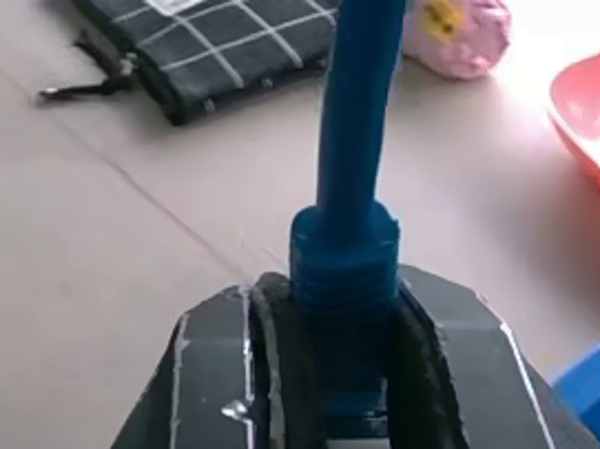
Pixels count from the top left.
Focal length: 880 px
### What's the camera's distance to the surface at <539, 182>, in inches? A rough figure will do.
roughly 17in

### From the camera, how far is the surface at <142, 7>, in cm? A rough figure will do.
roughly 55cm

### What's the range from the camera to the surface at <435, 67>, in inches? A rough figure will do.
roughly 20in

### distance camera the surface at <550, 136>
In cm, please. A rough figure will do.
roughly 46cm

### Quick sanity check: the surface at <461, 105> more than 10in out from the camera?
yes

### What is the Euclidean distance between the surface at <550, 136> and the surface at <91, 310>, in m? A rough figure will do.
roughly 0.25m

